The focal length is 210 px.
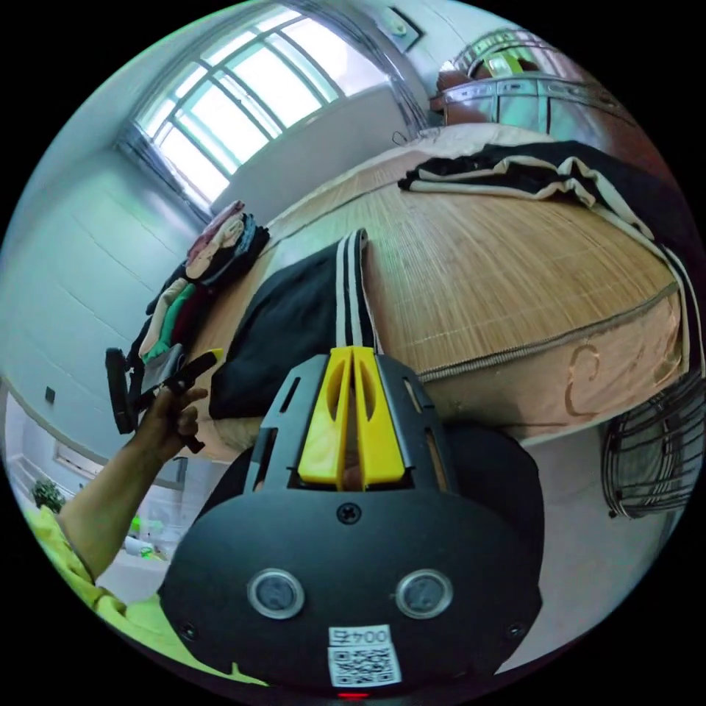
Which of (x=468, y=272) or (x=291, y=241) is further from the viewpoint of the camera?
(x=291, y=241)

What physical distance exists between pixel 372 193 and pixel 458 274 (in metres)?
0.586

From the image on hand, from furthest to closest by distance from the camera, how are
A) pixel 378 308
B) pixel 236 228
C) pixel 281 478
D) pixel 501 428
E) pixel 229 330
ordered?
pixel 236 228 → pixel 229 330 → pixel 378 308 → pixel 501 428 → pixel 281 478

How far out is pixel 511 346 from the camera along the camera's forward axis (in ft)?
0.531

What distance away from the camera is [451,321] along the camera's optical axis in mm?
208

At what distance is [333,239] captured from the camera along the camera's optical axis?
19.82 inches

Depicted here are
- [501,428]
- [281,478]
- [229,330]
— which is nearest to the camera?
[281,478]

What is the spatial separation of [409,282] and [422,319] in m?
0.074

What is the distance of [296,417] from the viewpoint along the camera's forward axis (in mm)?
77

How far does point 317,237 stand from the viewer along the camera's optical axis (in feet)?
1.899

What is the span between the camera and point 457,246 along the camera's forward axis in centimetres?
26.5

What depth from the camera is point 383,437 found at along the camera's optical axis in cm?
7.1

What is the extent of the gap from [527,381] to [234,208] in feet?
4.107

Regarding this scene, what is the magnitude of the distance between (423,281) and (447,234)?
12.7 cm

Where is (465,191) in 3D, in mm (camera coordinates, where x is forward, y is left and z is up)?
(339, -252, 383)

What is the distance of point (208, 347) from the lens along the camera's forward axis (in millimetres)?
593

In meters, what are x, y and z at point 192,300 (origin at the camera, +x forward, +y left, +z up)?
(0.796, 0.795, 0.284)

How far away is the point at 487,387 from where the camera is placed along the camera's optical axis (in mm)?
171

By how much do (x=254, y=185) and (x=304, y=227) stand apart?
184.9 centimetres

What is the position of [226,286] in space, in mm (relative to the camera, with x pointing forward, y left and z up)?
(884, 648, 363)

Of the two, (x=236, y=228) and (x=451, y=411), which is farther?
(x=236, y=228)

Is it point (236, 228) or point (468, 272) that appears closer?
point (468, 272)

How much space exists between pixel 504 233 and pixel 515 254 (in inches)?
2.36
